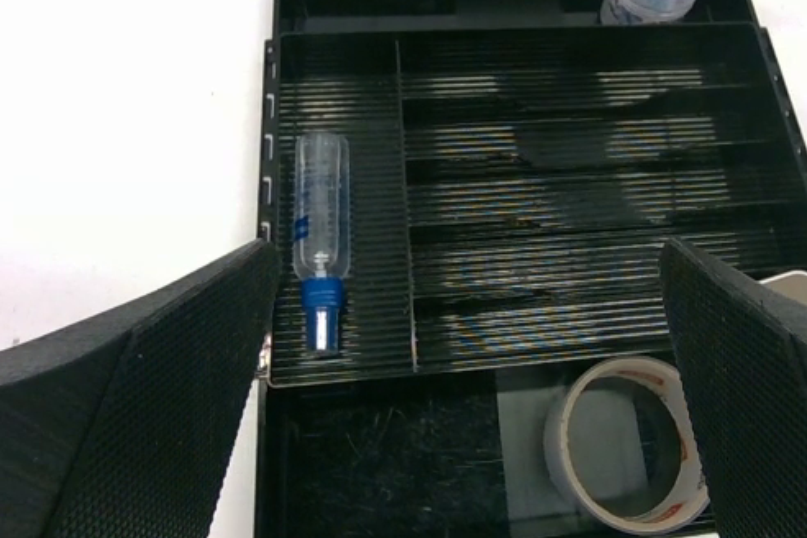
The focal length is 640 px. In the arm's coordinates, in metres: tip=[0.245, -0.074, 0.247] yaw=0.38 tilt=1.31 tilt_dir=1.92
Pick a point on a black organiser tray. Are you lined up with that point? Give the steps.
Black organiser tray: at (535, 143)
Going straight down, the gripper lands at: (441, 412)
Gap right in the picture ≈ 0.058 m
Gap up in the picture ≈ 0.169 m
Picture right, in the arm's axes = (cos(yaw), sin(yaw)) = (cos(0.38), sin(0.38)) = (0.929, 0.371)
Picture up, in the arm's axes = (-sin(yaw), cos(yaw)) = (-0.371, 0.929)
Move = gap right × picture right + gap up × picture up = 0.058 × (0.929, 0.371) + 0.169 × (-0.371, 0.929) = (-0.009, 0.179) m
New position = tip + move = (0.245, -0.074) + (-0.009, 0.179) = (0.236, 0.105) m
Length of the move = √((-0.009)² + 0.179²) = 0.179 m
Lined up (within 0.02 m)? 0.179 ≥ 0.02, so no
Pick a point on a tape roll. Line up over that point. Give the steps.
Tape roll: at (684, 502)
Going straight down, the gripper lands at: (441, 412)
Gap right in the picture ≈ 0.124 m
Gap up in the picture ≈ -0.046 m
Picture right, in the arm's axes = (cos(yaw), sin(yaw)) = (cos(0.38), sin(0.38)) = (0.929, 0.371)
Picture up, in the arm's axes = (-sin(yaw), cos(yaw)) = (-0.371, 0.929)
Move = gap right × picture right + gap up × picture up = 0.124 × (0.929, 0.371) + (-0.046) × (-0.371, 0.929) = (0.132, 0.003) m
New position = tip + move = (0.245, -0.074) + (0.132, 0.003) = (0.377, -0.071) m
Length of the move = √(0.132² + 0.003²) = 0.132 m
Lined up to begin with (within 0.02 m)? 0.132 ≥ 0.02, so no
